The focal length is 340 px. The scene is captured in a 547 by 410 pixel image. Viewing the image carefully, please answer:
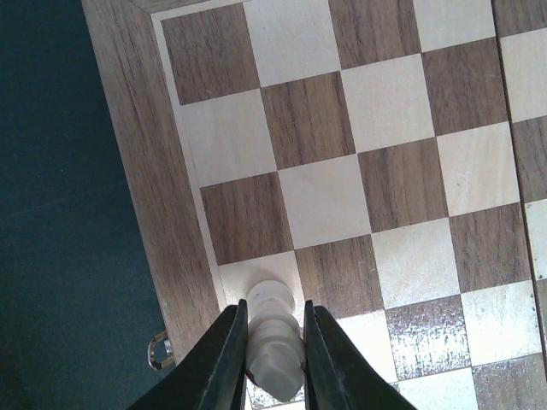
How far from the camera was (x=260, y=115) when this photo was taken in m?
0.122

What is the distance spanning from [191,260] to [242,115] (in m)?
0.058

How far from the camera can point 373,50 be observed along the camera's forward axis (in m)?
0.120

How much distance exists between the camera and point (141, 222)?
4.98 inches

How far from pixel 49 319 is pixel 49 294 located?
0.47 inches

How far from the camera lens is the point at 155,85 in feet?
0.399

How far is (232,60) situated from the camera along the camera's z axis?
0.121m

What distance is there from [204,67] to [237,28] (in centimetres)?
1.8

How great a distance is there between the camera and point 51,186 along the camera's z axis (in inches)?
5.87

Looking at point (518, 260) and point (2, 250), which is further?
point (2, 250)

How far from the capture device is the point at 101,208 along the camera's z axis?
0.150m

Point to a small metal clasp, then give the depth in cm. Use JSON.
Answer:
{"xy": [161, 350], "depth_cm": 14.2}

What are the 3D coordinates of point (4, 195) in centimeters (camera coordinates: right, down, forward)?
(-12.2, -0.5, 14.9)

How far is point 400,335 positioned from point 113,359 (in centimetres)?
13.0

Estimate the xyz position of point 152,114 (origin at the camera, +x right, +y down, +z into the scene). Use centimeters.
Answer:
(-4.5, -3.4, 12.3)

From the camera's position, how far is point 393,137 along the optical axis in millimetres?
123

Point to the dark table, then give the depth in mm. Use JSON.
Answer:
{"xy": [51, 213], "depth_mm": 150}

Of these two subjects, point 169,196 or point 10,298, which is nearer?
point 169,196
